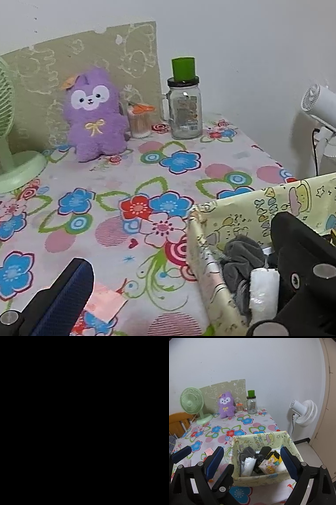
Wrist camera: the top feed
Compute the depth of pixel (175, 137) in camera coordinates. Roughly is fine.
63 cm.
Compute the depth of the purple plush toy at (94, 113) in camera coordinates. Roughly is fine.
58 cm.
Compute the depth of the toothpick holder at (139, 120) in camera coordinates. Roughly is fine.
64 cm.
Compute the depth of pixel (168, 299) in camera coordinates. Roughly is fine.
28 cm.
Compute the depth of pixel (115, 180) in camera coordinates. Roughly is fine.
51 cm.
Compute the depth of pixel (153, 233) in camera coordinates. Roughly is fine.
37 cm.
